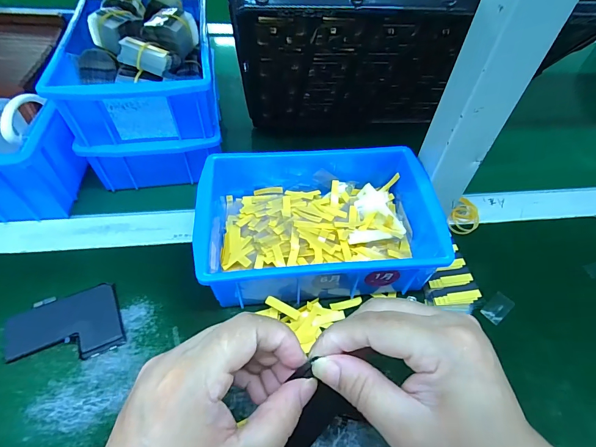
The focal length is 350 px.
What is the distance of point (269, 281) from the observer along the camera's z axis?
1.020 feet

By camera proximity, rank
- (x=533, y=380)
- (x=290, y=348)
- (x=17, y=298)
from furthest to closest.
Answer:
(x=17, y=298)
(x=533, y=380)
(x=290, y=348)

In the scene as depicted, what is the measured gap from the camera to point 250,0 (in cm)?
22.3

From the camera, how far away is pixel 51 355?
0.273 m

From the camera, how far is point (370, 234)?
31.6 centimetres

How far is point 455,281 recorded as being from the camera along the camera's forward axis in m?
0.307

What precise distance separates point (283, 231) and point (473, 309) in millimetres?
181

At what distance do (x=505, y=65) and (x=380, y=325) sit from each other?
196 millimetres

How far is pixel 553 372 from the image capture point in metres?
0.273

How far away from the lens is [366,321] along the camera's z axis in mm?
165

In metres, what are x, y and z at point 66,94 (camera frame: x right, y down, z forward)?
(-0.185, -0.103, 0.290)

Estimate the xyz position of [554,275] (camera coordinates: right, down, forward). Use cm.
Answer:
(26.0, 5.2, 33.4)

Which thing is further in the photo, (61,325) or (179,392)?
(61,325)

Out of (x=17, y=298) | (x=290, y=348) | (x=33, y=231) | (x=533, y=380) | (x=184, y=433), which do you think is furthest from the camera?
(x=33, y=231)

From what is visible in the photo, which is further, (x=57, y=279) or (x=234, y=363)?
(x=57, y=279)

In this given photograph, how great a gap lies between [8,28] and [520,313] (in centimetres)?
74.3

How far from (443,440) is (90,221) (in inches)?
13.95

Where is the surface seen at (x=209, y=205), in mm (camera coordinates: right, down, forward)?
(-72, -15, 289)

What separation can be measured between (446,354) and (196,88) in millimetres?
277

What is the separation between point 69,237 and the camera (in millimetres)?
337

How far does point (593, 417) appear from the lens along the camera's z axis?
0.253m

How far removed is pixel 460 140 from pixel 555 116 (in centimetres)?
151.2

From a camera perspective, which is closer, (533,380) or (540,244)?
(533,380)
